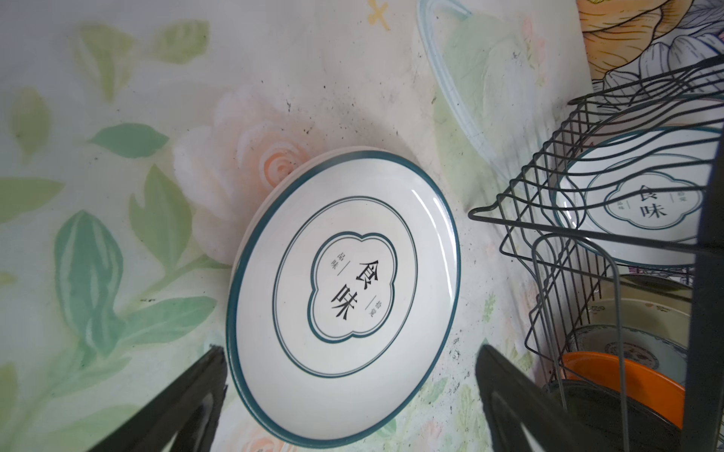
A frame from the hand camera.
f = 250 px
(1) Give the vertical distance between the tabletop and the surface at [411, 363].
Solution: roughly 0.031 m
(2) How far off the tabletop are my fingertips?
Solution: roughly 0.088 m
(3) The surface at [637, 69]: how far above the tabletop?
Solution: roughly 0.048 m
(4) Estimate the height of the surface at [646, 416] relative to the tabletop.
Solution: roughly 0.112 m
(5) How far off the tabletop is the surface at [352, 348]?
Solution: roughly 0.022 m
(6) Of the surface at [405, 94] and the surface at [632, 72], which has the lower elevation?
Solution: the surface at [405, 94]
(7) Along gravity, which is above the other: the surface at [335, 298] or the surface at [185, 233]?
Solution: the surface at [335, 298]
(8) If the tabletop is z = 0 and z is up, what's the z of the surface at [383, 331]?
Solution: roughly 0.023 m
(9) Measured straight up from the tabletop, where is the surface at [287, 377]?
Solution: roughly 0.028 m
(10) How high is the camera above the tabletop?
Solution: roughly 0.164 m
